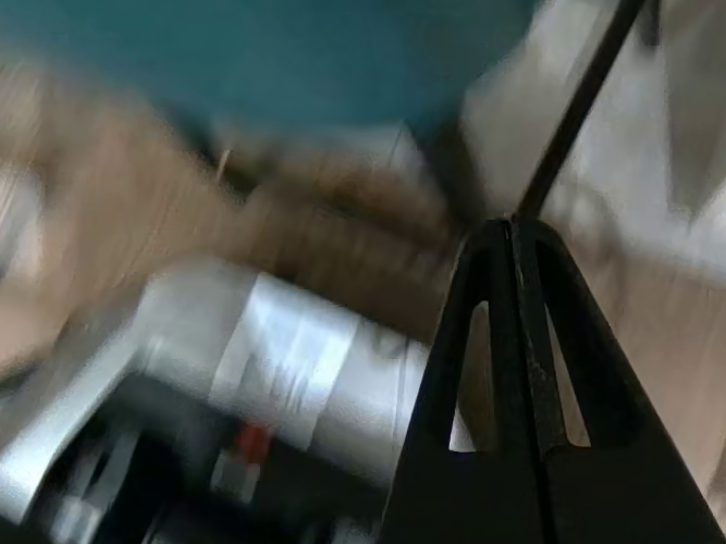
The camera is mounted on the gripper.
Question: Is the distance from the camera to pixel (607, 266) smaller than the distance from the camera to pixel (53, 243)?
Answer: yes

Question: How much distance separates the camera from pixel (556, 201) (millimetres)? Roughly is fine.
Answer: 828mm

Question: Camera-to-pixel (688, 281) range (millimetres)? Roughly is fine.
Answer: 768mm

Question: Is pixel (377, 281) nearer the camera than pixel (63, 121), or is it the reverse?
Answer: pixel (377, 281)

